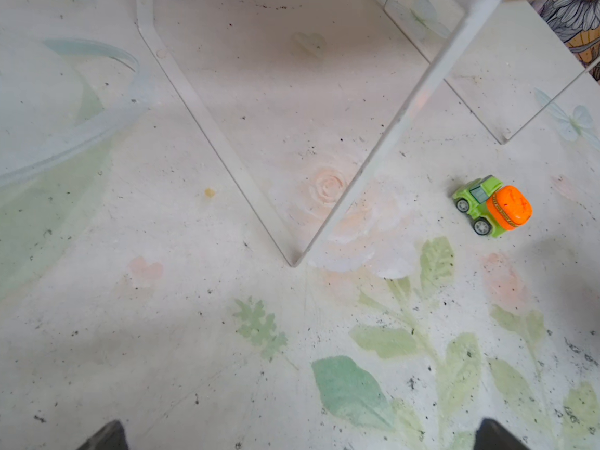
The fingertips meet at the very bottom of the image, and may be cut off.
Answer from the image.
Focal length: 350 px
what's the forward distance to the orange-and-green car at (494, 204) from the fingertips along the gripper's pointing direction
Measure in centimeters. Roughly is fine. 19 cm
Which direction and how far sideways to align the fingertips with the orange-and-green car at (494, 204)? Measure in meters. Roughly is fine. right by 0.15 m
